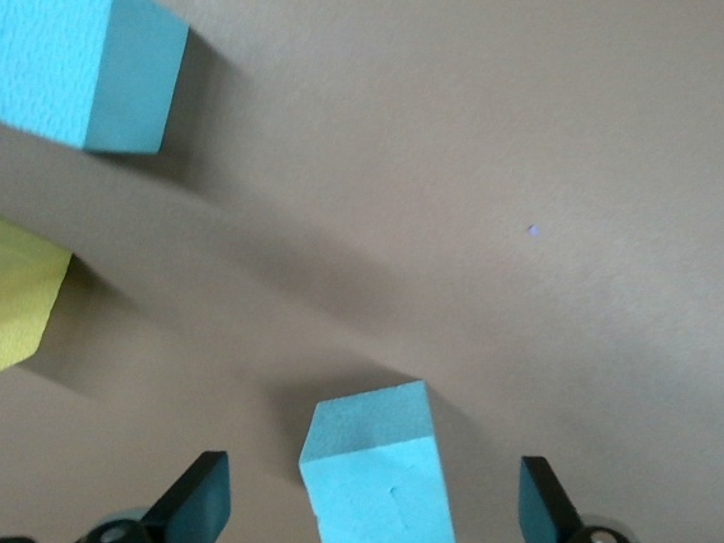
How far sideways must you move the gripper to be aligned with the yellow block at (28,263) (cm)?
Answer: left 15.3
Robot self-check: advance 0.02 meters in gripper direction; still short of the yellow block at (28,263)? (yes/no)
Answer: Yes.
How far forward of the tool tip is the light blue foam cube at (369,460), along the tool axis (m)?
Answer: 0.043
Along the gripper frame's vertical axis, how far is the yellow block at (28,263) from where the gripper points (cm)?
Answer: up 7.1
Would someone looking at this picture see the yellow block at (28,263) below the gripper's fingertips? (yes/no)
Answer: No.
